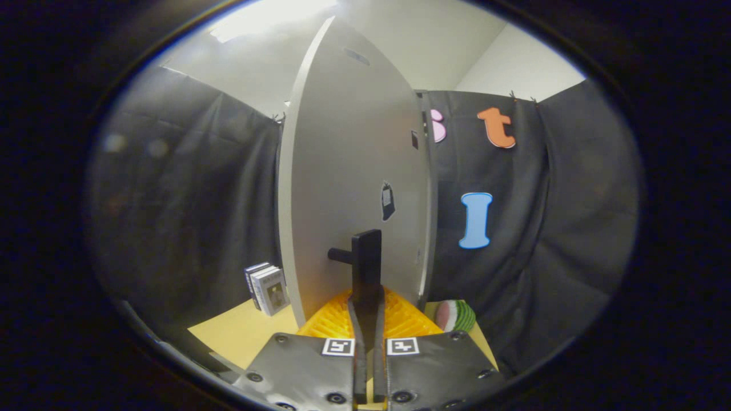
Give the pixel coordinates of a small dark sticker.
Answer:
(388, 200)

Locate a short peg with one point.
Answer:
(340, 254)

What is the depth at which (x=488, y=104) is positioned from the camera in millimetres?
319

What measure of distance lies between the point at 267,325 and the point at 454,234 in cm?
40.3

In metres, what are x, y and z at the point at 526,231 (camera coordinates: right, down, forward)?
(0.356, 0.048, 0.314)

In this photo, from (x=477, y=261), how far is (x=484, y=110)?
41.5cm

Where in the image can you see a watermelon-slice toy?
[457, 315]

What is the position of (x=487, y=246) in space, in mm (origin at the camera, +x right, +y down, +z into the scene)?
(259, 84, 349)

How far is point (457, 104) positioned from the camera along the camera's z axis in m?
0.344

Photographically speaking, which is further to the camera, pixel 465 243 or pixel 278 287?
pixel 465 243

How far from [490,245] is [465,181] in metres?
0.172

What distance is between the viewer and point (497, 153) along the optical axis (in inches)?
12.98

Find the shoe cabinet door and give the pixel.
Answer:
(348, 189)

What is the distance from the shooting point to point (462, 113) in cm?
34.2

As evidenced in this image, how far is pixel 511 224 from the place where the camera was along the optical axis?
0.328 m

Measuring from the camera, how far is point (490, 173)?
1.113 feet

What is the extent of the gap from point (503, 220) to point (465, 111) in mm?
303

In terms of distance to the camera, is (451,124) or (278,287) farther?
(451,124)

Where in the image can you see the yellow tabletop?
(245, 333)

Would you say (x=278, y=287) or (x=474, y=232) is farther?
(x=474, y=232)

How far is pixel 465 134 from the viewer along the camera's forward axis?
34.7 cm

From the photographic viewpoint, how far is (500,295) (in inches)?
13.30
